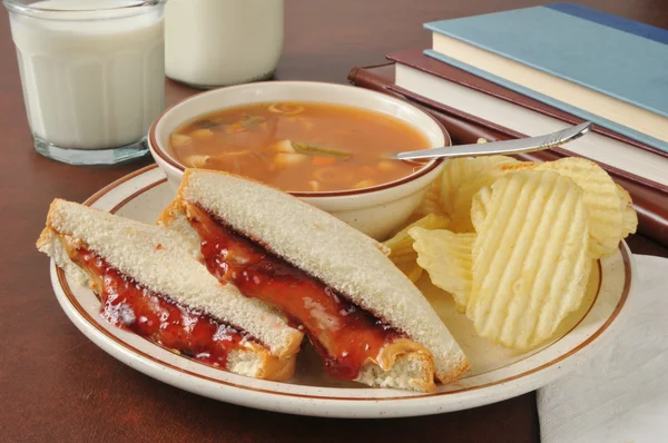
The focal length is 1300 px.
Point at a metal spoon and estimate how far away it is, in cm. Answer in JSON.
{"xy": [500, 146], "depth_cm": 62.8}
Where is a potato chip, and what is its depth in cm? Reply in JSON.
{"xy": [529, 257], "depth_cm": 57.5}
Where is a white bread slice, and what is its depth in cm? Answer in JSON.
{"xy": [325, 258], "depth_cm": 53.3}
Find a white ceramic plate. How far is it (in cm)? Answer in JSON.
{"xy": [310, 375], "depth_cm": 54.5}
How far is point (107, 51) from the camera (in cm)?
75.8
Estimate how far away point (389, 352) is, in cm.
51.7
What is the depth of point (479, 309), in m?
0.558
